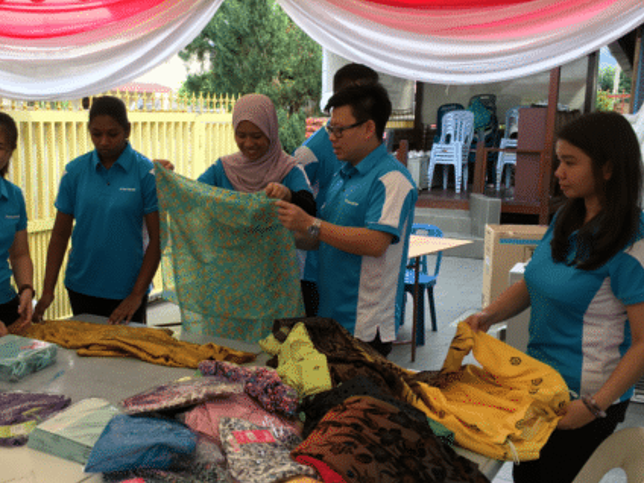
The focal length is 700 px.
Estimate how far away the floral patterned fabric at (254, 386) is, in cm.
202.0
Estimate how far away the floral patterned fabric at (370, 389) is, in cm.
193.8
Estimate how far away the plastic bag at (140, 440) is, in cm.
167.7
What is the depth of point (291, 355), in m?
2.120
